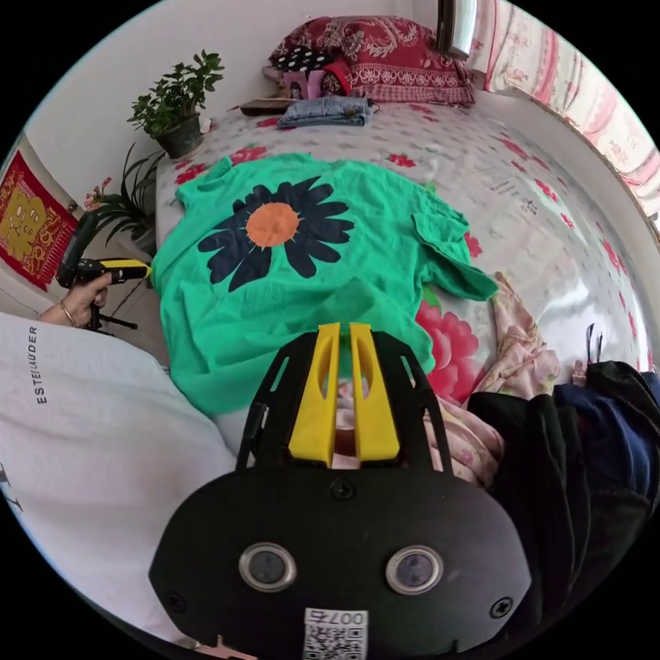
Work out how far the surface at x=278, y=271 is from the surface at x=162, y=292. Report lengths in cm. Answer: 31.4 cm
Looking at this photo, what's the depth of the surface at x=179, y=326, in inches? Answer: 14.5 in
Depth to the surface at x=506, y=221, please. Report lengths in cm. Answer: 42.6 cm
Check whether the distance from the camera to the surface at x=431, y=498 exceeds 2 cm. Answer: yes
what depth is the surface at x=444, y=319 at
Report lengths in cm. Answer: 35.0 cm
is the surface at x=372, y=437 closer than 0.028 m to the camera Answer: no
